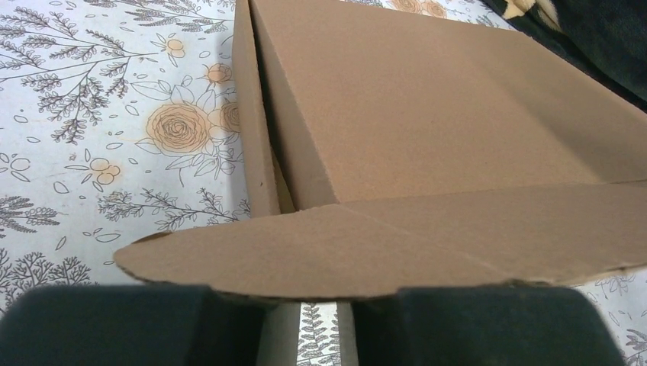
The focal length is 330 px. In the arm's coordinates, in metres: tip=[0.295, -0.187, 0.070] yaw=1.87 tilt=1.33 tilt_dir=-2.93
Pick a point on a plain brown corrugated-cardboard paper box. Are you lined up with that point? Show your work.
Plain brown corrugated-cardboard paper box: at (461, 159)
Where the gripper would land if it went straight down: (320, 227)
Offset right in the image ≈ 0.053 m
Offset up in the image ≈ 0.026 m
Image right, in the arm's axes = (cos(yaw), sin(yaw)) = (cos(1.87), sin(1.87)) = (-0.295, 0.956)
Image up, in the arm's axes = (-sin(yaw), cos(yaw)) = (-0.956, -0.295)
Move = offset right · image right + offset up · image up = 0.053 · (-0.295, 0.956) + 0.026 · (-0.956, -0.295) = (-0.040, 0.043) m
Goal = tip + move = (0.295, -0.187) + (-0.040, 0.043) = (0.255, -0.144) m
Distance to move = √((-0.040)² + 0.043²) = 0.059 m
Lined up (within 0.02 m)? 0.059 ≥ 0.02, so no
